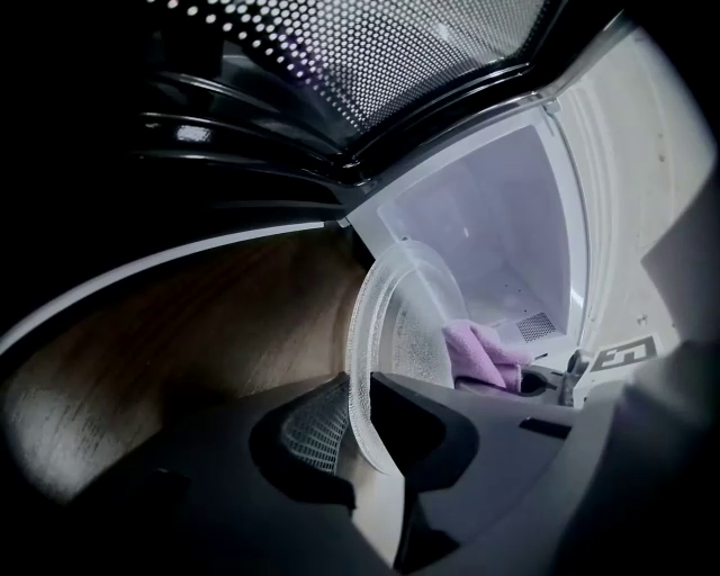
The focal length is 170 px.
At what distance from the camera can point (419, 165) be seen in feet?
0.392

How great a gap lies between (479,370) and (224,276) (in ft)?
0.695

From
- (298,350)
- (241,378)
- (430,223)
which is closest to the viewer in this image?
(241,378)

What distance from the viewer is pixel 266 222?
78 mm

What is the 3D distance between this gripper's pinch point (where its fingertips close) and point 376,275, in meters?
0.069

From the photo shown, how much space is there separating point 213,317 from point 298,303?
5.1cm

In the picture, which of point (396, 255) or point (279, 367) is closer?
point (279, 367)

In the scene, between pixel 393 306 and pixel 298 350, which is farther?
pixel 393 306

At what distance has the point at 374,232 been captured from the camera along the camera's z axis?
17.1 cm

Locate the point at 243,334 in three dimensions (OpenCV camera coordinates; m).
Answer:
(-0.056, 0.021, 0.071)

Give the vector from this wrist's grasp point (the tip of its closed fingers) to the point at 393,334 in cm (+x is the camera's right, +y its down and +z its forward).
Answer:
(1.9, -1.7, 2.6)

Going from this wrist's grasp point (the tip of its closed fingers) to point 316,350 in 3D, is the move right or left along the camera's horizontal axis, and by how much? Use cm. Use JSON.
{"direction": "left", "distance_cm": 3.6}

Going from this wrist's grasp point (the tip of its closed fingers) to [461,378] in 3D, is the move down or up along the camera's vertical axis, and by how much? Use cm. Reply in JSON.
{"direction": "down", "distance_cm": 3.9}

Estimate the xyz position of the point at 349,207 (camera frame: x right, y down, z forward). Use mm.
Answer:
(-9, -71, 136)

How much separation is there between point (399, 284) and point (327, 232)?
87 millimetres

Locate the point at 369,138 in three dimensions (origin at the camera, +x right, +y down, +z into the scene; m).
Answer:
(0.005, -0.086, 0.078)

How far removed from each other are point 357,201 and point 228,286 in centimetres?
11.4

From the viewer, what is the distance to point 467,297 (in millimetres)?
373

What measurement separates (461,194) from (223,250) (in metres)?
0.438

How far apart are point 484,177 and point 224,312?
0.447m

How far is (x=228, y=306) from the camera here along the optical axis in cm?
6.9

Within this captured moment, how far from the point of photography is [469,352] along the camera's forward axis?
14.1 centimetres

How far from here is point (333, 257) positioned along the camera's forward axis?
0.513ft

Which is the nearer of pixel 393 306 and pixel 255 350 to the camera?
pixel 255 350

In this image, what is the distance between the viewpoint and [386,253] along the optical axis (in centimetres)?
14.2

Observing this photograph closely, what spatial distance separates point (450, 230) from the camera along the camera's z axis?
14.79 inches

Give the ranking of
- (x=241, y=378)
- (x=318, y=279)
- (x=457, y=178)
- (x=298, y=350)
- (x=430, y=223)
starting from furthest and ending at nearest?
(x=430, y=223), (x=457, y=178), (x=318, y=279), (x=298, y=350), (x=241, y=378)
